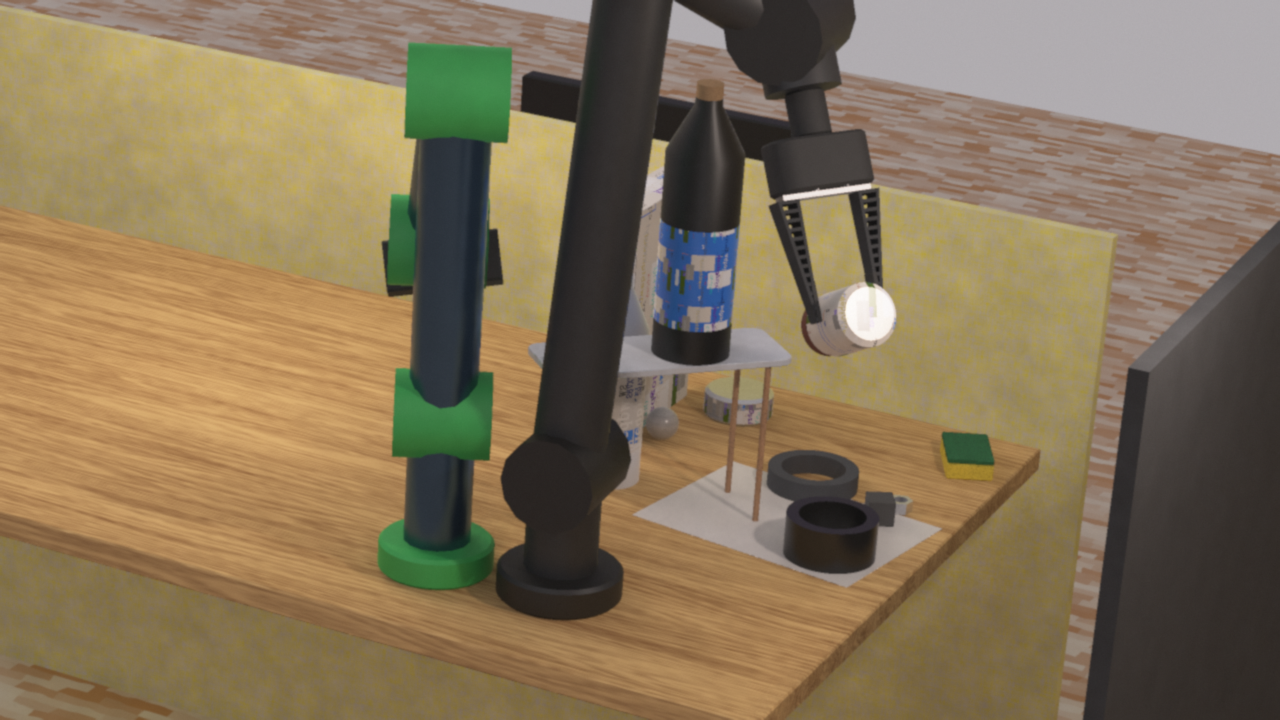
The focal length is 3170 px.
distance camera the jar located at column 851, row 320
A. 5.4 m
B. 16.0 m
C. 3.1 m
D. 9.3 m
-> C
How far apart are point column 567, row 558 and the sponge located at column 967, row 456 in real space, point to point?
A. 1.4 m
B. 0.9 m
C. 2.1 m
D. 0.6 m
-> D
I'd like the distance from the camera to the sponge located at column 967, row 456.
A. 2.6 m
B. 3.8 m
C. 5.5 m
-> B
